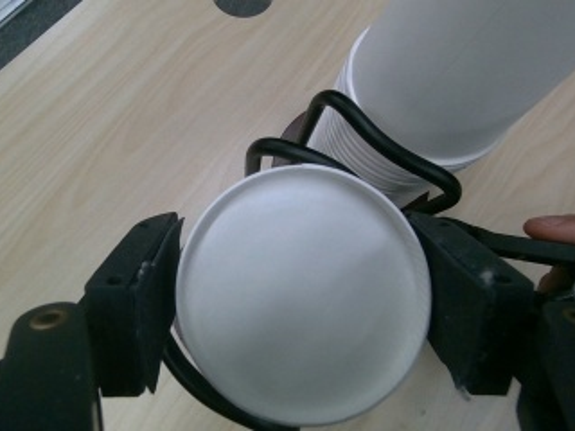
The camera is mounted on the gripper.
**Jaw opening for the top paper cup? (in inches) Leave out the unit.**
2.1

